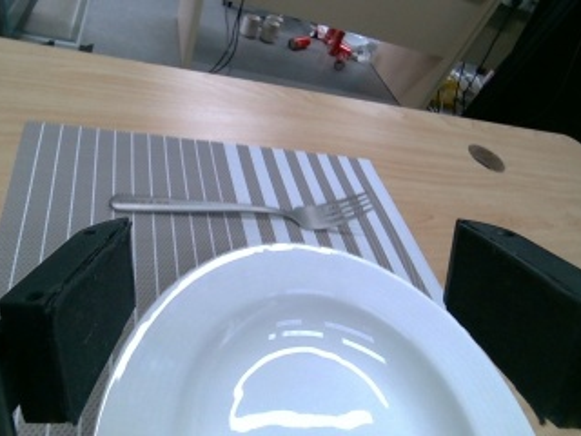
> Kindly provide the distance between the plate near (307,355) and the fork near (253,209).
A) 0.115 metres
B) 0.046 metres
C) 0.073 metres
A
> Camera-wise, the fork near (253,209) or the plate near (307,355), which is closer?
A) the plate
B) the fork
A
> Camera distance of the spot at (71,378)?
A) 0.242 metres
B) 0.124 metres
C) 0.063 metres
C
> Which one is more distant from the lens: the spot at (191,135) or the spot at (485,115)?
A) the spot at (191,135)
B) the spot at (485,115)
B
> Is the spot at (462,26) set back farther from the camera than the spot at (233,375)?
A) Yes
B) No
A
